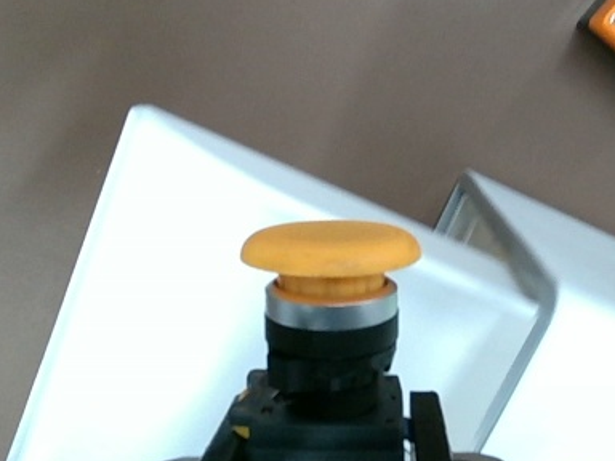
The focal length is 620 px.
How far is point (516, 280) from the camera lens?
24.5 cm

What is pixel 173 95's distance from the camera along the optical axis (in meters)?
0.502

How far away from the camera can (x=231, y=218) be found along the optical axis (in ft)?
0.915

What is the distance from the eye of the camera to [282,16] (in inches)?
18.60

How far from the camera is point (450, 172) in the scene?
19.22 inches

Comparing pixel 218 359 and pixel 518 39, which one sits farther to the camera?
pixel 518 39

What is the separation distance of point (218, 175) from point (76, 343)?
118 millimetres

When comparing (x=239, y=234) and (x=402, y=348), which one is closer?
(x=402, y=348)

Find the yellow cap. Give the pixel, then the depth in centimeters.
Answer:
(332,248), 13.2 centimeters

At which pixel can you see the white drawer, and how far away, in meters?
(149, 295), 0.308 meters

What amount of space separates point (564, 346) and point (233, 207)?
0.148m

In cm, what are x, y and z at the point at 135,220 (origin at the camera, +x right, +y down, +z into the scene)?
(-7.8, -0.5, 29.4)

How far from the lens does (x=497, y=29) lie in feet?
1.481

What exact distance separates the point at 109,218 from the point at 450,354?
0.168m

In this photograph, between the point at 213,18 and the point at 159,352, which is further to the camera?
the point at 213,18

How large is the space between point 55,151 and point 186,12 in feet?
0.526

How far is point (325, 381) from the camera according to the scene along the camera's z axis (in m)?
0.133

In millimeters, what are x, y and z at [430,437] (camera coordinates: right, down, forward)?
(27, 45, 134)

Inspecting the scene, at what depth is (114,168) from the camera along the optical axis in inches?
11.61
